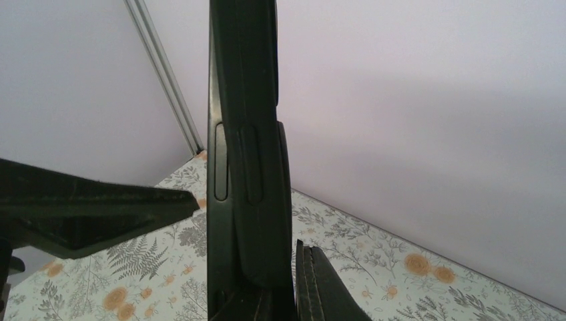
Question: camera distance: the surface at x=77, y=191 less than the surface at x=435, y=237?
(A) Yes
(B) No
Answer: A

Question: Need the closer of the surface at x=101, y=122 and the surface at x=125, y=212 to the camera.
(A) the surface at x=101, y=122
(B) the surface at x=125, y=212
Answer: B

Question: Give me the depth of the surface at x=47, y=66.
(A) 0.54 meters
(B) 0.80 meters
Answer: A

